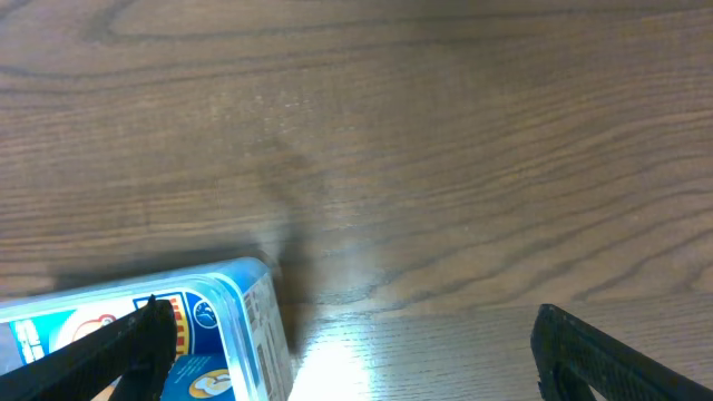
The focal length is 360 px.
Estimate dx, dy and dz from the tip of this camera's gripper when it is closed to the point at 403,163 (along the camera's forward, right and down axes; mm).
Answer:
(166, 37, -61)

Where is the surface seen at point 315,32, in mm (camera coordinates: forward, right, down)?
(260, -27, -120)

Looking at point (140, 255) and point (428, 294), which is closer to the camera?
point (428, 294)

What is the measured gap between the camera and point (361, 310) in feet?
0.889

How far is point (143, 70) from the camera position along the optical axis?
274mm

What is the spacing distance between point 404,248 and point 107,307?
0.714 feet

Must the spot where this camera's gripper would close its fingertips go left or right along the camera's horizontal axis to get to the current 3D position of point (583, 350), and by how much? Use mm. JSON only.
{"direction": "right", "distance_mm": 49}

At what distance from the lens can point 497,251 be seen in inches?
10.17

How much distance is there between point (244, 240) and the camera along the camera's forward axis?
27.6 cm

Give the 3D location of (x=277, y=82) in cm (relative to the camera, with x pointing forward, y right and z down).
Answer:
(26.5, -5.5, -8.5)

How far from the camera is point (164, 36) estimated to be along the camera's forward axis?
0.888 ft

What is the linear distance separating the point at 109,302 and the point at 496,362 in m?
0.279

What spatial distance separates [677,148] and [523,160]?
102 mm

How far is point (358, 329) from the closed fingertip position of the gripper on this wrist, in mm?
188

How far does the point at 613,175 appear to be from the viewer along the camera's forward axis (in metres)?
0.248

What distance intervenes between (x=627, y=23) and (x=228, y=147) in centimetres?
29.1

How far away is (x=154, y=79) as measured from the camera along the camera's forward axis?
274 mm

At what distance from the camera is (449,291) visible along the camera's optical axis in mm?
263

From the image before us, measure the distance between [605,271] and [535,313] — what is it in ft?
0.186

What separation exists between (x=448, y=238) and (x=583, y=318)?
0.111 m

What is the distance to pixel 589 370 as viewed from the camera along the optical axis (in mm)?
74

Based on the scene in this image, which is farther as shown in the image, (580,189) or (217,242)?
(217,242)

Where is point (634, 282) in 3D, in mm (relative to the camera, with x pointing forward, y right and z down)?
(251, 197, 58)

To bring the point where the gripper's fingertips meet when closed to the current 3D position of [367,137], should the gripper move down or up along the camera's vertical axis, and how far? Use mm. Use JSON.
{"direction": "up", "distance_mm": 79}

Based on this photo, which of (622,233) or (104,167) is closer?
(622,233)
